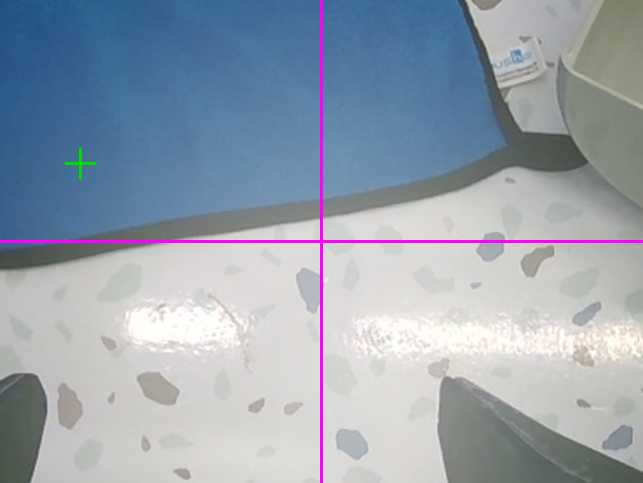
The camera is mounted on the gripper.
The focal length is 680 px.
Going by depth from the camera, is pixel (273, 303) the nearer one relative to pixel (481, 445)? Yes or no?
no
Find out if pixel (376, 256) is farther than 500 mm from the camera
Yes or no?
no
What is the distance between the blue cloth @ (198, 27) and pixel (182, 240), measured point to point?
112 mm
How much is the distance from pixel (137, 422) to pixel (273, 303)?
84 mm
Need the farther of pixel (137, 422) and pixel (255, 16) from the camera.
pixel (255, 16)
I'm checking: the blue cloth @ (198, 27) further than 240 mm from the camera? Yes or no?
yes
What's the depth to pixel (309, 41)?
351 mm
